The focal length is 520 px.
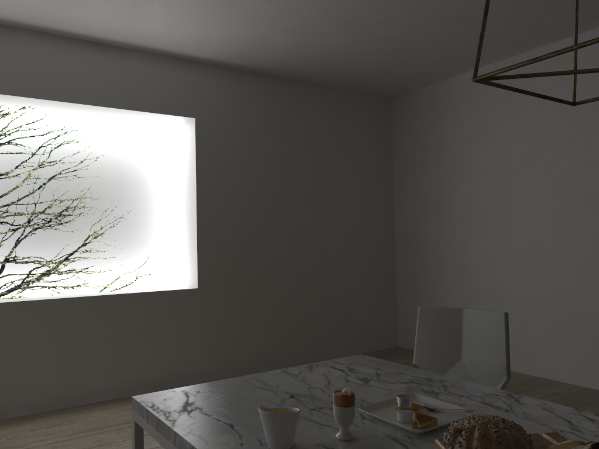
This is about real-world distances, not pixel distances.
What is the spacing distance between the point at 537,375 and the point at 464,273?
3.09ft

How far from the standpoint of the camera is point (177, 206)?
13.7 ft

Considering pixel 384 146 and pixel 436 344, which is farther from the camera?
pixel 384 146

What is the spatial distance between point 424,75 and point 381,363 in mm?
3124

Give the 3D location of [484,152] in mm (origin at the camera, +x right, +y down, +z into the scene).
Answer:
(1471, -574, 4122)

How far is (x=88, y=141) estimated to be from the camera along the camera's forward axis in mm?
3809

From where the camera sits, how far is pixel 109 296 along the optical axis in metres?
3.45

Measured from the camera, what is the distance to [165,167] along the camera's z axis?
413 centimetres

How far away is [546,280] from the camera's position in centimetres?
370

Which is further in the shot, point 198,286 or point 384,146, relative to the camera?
point 384,146

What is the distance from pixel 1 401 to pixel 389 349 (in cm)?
310

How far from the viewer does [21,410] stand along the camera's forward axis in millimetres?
3140

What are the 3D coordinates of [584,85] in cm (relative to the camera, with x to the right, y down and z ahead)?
(191, -93, 348)

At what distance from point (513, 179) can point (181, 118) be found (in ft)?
8.31

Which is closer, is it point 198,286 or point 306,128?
point 198,286

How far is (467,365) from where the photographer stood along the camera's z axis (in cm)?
200

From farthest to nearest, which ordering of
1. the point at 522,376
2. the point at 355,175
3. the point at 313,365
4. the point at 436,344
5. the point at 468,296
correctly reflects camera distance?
the point at 355,175
the point at 468,296
the point at 522,376
the point at 436,344
the point at 313,365

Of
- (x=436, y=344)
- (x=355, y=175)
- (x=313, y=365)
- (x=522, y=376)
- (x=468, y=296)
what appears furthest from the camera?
(x=355, y=175)

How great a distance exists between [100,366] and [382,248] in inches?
103

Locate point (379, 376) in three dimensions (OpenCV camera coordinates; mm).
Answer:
(255, 484, 1655)

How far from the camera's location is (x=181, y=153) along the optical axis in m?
4.21

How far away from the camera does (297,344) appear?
4.28m

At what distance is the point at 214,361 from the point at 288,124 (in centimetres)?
198
